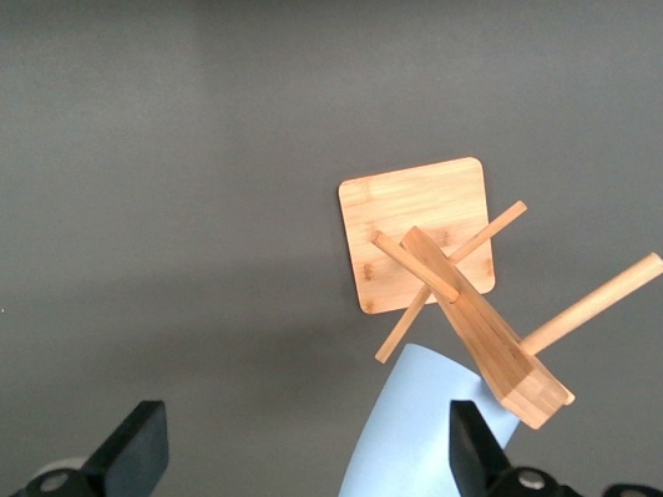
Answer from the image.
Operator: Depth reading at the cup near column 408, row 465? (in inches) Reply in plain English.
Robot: In this image, the depth of the cup near column 408, row 465 is roughly 9.9 in.
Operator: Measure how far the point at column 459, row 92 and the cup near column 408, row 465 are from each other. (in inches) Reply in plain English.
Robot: The point at column 459, row 92 and the cup near column 408, row 465 sit about 16.0 in from each other.
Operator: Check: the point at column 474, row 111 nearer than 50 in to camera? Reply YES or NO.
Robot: YES.
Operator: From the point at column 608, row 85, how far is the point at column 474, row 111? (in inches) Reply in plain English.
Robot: The distance from the point at column 608, row 85 to the point at column 474, row 111 is 5.9 in.
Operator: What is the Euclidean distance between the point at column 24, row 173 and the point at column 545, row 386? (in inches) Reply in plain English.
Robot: The estimated distance from the point at column 545, row 386 to the point at column 24, row 173 is 22.2 in.
